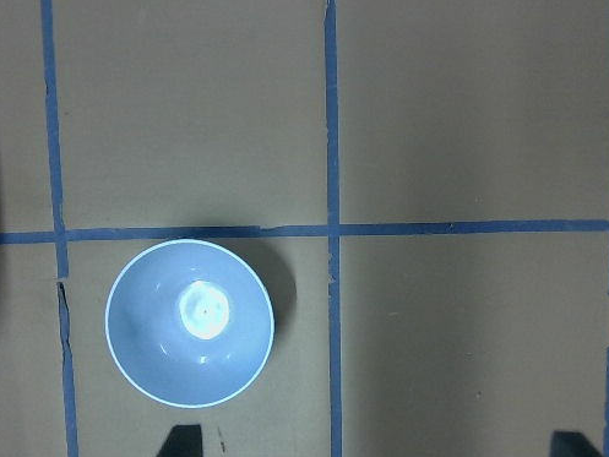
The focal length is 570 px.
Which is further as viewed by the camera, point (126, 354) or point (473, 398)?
point (473, 398)

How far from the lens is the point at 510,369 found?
0.493 m

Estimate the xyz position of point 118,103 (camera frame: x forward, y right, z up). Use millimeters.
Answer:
(499, -161, 108)

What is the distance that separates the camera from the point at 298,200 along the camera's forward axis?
0.496m

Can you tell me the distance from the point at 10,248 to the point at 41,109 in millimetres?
126

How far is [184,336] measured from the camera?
0.500m

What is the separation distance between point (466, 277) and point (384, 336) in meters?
0.088

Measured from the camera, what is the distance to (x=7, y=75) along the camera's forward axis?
19.79 inches

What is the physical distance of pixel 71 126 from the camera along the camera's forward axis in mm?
502

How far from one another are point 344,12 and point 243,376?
314 millimetres

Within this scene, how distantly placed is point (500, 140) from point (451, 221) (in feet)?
0.259

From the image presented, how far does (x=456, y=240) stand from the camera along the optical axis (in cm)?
48.9

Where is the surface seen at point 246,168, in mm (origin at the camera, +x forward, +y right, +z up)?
(497, -50, 52)

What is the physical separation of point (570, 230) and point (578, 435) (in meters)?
0.384

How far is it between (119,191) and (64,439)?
0.775ft

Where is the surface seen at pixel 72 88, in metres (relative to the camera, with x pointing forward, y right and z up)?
(0.500, -0.200, 0.121)

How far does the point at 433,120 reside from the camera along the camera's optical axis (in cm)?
48.5

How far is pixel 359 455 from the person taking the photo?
505mm

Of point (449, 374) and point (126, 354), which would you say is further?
point (449, 374)

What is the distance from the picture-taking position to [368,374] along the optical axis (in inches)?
19.73

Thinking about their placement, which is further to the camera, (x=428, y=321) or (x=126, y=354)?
(x=428, y=321)
